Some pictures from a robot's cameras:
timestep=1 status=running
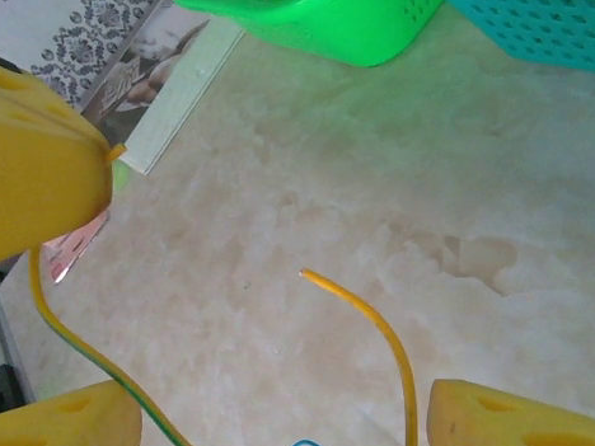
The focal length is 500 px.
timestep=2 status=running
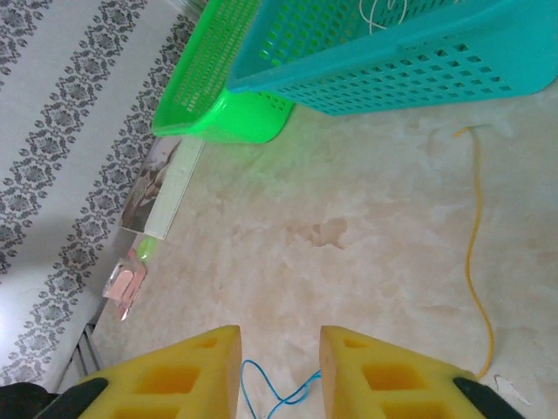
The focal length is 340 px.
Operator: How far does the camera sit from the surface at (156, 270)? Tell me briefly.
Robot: Its depth is about 21.3 inches.
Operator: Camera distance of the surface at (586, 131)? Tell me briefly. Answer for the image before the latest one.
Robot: 9.8 inches, roughly.
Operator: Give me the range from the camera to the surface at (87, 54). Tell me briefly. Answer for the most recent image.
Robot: The depth is 26.5 inches.
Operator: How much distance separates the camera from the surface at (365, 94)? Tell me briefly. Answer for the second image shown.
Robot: 10.3 inches.
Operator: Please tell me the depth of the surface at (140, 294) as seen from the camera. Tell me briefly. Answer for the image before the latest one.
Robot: It's 16.3 inches away.
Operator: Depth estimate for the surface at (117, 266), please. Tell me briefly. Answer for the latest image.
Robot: Looks like 23.8 inches.
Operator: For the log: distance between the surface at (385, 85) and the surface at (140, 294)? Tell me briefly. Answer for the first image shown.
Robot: Straight line: 10.1 inches.
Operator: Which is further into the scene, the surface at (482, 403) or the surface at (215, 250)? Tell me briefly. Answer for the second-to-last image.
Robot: The surface at (215, 250) is more distant.
